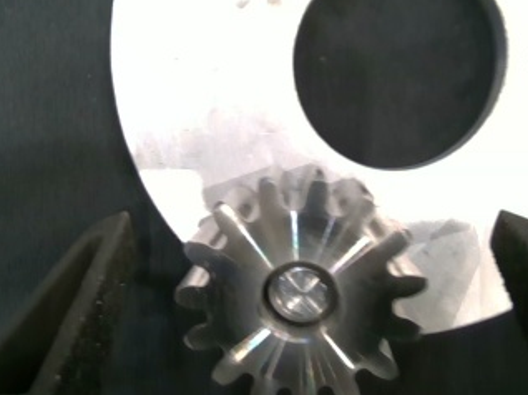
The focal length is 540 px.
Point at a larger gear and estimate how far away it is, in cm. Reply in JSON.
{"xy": [296, 306], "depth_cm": 10.7}
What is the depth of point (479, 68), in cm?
13.0
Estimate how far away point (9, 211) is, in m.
0.146
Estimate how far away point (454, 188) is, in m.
0.130
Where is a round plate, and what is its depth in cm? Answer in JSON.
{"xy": [221, 105], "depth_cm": 12.7}
